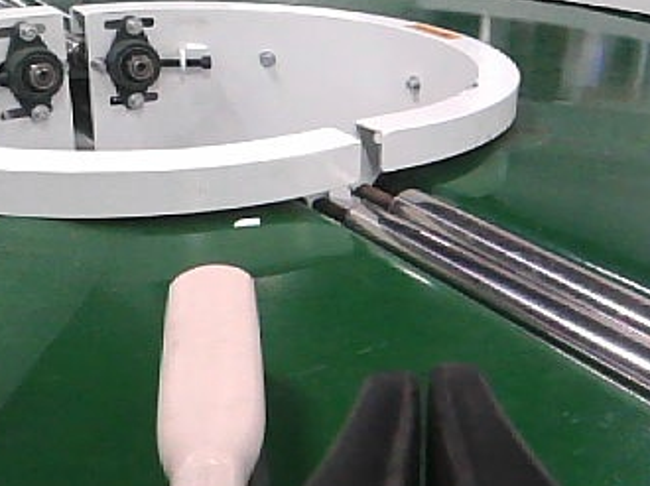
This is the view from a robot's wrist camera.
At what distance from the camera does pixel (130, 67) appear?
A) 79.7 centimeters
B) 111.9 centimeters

B)

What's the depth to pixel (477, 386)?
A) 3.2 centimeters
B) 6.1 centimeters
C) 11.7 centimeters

C)

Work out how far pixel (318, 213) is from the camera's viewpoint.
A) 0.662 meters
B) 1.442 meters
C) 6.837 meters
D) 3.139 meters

A)

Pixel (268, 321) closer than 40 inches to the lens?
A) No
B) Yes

B)

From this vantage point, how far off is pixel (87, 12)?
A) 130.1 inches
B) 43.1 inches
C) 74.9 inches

B)

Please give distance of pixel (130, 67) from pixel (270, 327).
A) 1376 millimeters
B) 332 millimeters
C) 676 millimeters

C)

